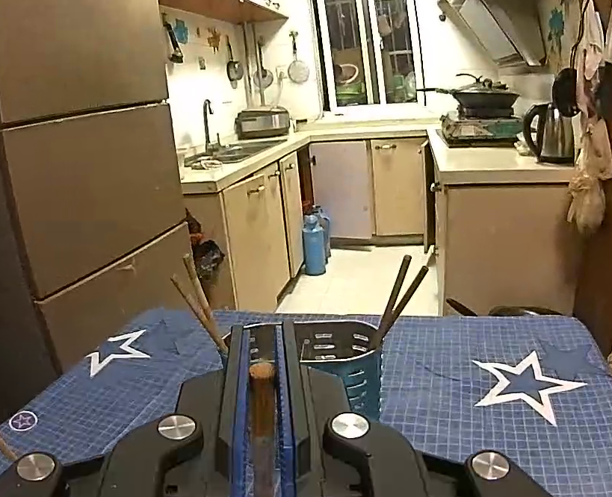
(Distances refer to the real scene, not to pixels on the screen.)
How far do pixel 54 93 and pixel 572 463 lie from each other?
1.034m

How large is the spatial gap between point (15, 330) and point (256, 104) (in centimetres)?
278.4

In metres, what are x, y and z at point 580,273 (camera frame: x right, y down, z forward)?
(0.991, 0.105, 1.447)

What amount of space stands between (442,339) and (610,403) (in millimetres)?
274

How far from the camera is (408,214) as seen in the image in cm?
299.6

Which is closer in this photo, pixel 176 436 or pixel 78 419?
pixel 176 436

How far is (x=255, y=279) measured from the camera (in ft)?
6.723

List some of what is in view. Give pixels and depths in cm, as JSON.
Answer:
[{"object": "fridge", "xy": [67, 126], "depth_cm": 83.6}, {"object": "table", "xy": [570, 469], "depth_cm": 37.3}]

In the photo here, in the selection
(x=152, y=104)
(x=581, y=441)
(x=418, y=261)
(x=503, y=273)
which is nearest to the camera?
(x=581, y=441)

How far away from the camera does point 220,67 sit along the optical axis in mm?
2888

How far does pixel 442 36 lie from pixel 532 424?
3129 mm

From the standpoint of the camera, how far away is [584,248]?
4.603 feet

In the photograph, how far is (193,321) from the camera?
2.593ft

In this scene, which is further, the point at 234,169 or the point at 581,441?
the point at 234,169

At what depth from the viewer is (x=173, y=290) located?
48.42 inches

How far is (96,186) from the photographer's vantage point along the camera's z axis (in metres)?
0.935

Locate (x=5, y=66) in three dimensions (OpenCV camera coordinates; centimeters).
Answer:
(-55.1, -33.4, 66.9)

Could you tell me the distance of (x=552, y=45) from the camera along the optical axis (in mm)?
1616
